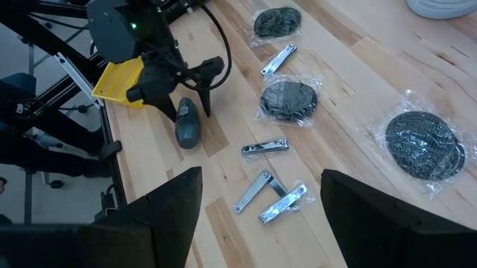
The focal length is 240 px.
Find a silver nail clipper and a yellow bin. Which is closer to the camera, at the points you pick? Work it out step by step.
Silver nail clipper: pixel (272, 66), depth ≈ 44.8 cm
Yellow bin: pixel (120, 77), depth ≈ 59.1 cm
Depths: 44.8 < 59.1
Answer: silver nail clipper
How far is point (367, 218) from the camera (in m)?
0.07
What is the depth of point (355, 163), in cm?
34.1
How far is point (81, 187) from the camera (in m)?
1.63
